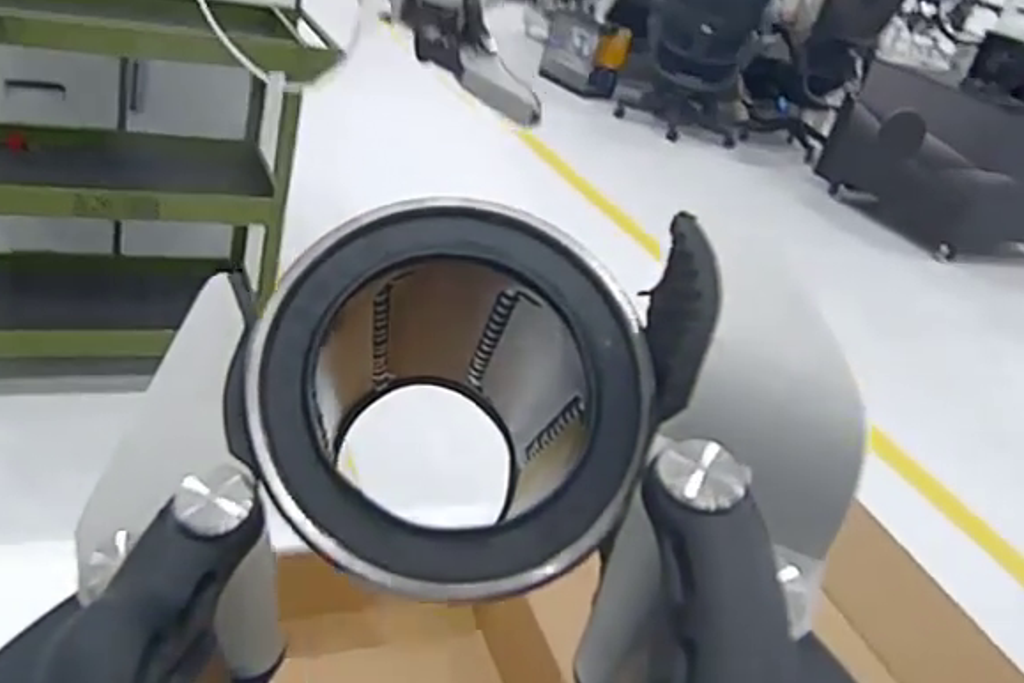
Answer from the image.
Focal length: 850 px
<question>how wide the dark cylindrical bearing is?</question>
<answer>Approx. 48 millimeters.</answer>
